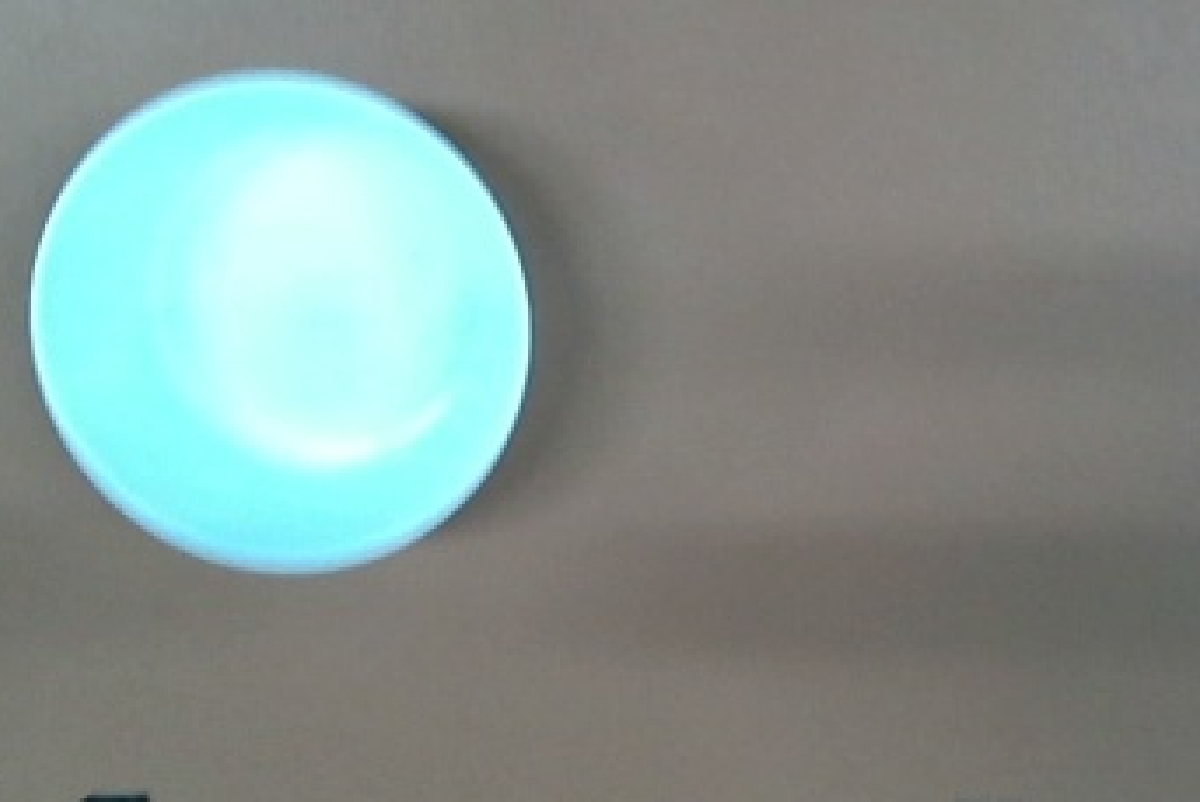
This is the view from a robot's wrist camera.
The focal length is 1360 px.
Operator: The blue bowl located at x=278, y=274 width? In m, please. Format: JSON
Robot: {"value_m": 0.12}
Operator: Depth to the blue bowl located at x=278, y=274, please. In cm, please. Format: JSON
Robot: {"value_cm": 36}
